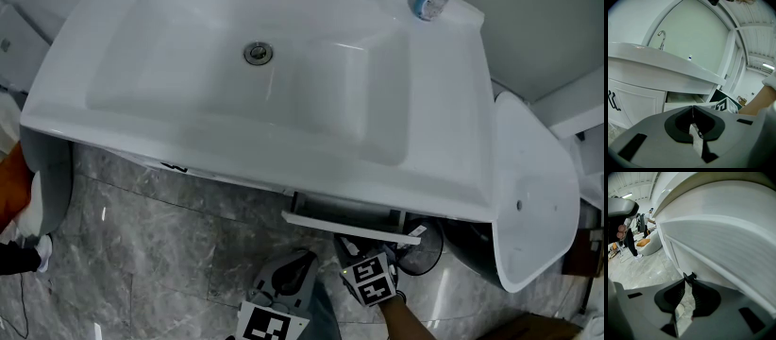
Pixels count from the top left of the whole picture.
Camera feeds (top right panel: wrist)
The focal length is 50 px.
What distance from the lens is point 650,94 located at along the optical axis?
0.558 ft

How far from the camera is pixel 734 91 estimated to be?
2314mm

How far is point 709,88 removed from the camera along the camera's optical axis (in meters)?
0.318

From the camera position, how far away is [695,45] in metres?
0.743

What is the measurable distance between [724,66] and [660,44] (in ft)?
4.755

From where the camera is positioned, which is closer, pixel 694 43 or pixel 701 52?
pixel 694 43

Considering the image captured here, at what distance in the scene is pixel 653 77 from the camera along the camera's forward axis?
0.156 m

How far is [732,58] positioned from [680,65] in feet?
7.511

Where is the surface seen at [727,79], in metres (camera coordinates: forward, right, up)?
(1.878, 1.557, 0.178)

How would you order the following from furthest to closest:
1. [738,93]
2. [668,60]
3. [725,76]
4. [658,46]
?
[738,93], [725,76], [658,46], [668,60]

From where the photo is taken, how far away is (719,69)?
3.980ft

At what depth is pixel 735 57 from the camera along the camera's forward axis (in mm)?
1536

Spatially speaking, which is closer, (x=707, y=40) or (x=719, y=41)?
(x=707, y=40)

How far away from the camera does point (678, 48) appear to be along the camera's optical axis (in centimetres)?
65.7

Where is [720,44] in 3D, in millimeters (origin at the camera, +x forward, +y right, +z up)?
(973, 747, 1028)

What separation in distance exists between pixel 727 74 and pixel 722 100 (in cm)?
199.2

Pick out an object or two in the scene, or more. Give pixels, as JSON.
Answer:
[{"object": "white vanity cabinet", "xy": [638, 98]}]

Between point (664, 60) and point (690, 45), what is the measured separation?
0.831m
